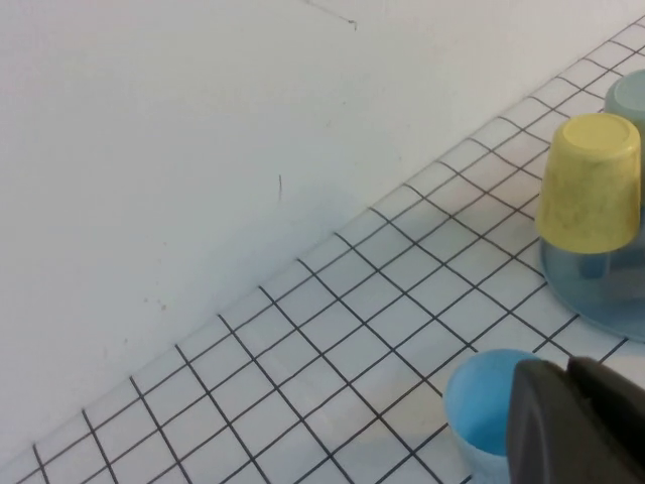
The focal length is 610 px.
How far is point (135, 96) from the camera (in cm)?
44.7
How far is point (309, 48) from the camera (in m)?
0.514
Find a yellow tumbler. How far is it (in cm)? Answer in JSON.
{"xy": [581, 227], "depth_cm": 45.8}
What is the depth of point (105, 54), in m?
0.416
